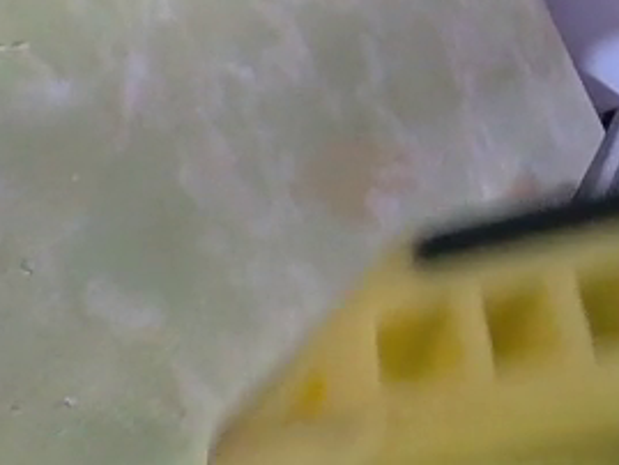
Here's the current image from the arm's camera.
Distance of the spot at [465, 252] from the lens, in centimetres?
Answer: About 12.3cm from the camera.
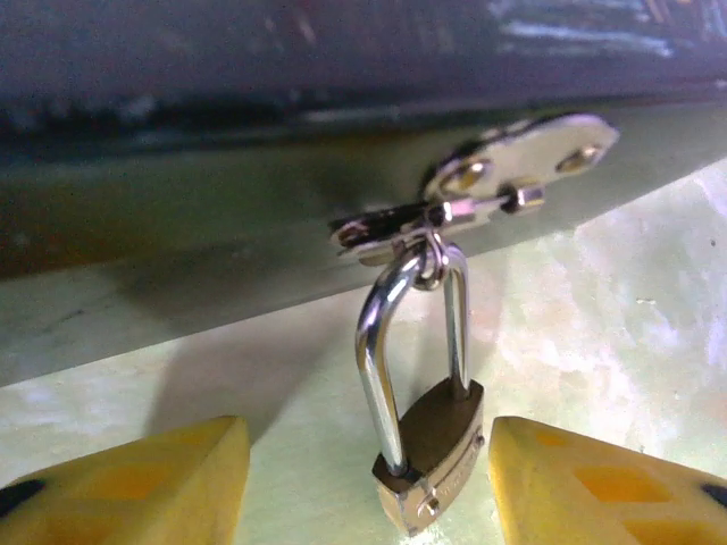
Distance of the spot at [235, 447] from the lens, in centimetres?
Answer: About 8.5cm from the camera.
